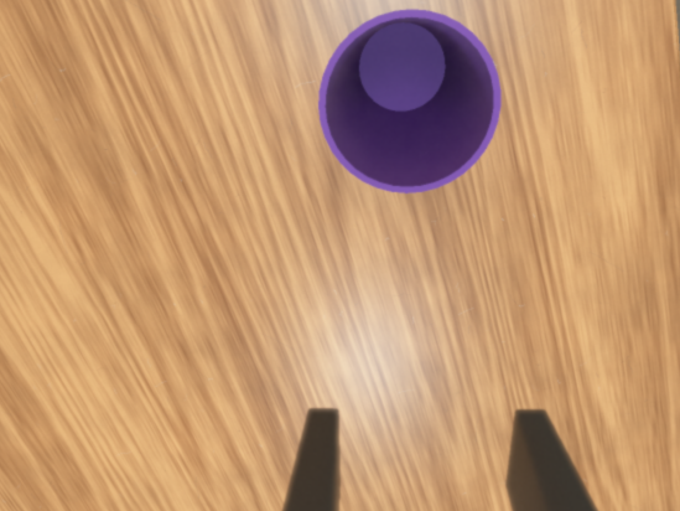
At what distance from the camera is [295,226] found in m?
0.417

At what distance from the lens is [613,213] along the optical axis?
0.402m

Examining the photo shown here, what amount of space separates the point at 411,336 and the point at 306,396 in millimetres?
91

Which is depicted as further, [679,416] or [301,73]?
[679,416]

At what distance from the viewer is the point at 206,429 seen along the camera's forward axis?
492mm

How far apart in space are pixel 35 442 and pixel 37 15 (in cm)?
31.7

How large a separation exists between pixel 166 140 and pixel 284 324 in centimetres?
14.4

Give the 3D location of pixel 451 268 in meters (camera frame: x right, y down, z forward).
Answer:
(0.073, 0.009, 0.424)

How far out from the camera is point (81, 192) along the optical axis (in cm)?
41.6

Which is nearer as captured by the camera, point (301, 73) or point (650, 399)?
point (301, 73)

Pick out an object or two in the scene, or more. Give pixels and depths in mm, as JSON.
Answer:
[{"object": "cup", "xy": [409, 101], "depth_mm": 376}]

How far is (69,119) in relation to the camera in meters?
0.396

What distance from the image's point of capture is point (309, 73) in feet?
1.236

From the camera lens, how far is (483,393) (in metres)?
0.464

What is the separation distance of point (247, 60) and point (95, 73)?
0.089 m

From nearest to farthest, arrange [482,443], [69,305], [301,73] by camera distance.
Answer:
[301,73] → [69,305] → [482,443]

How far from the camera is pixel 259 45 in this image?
0.372 meters

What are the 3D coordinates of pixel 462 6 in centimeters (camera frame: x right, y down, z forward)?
(6.7, -13.5, 35.7)
